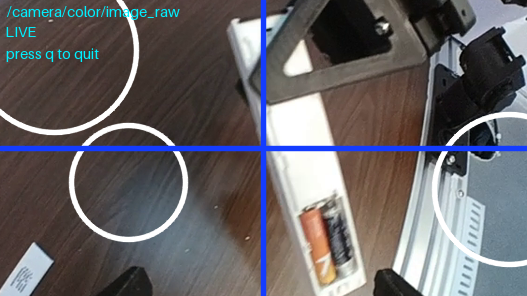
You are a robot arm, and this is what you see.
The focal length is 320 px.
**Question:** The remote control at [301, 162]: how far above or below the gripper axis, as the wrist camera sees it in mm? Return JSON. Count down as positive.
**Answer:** {"down_mm": -14}

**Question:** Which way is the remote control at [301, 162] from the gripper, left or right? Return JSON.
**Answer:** {"estimate": "right"}

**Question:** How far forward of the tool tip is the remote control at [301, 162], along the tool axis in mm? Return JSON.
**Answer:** {"estimate_mm": 58}

